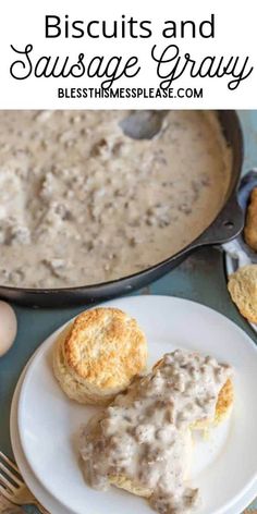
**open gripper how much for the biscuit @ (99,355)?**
2.5in

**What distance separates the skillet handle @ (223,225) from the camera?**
39.3in

